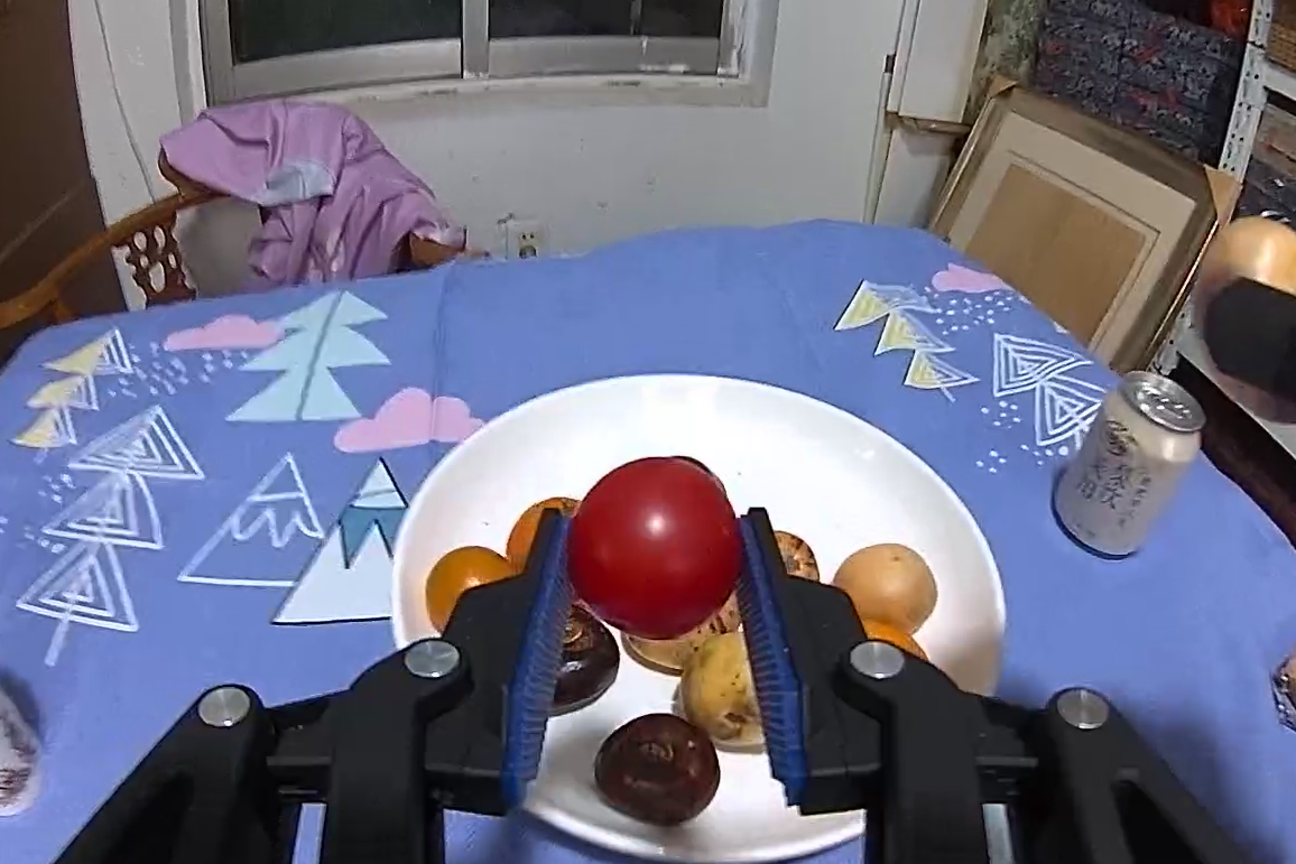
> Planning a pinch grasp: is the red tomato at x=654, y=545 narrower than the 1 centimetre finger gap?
No.
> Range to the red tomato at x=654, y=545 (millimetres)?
106 millimetres.
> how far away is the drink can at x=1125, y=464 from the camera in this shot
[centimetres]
29.2 centimetres.
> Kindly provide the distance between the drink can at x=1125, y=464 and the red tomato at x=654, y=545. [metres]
0.307 metres.
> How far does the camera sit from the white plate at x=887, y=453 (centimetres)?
34.0 centimetres.
